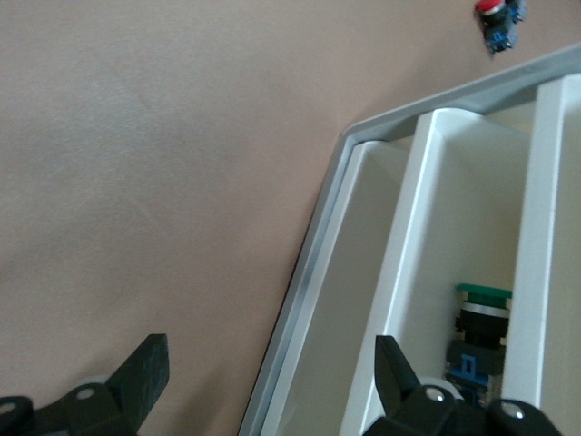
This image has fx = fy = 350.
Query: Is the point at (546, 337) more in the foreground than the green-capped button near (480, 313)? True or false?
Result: true
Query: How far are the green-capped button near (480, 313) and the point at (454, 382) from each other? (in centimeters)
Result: Just about 4.7 cm.
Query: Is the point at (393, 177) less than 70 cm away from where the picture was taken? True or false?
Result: true
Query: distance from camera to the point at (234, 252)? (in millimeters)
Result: It's about 229 mm away.
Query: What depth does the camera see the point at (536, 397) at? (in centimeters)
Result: 13.0 cm, roughly.
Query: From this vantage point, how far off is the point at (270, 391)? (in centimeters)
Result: Looks like 22.9 cm.
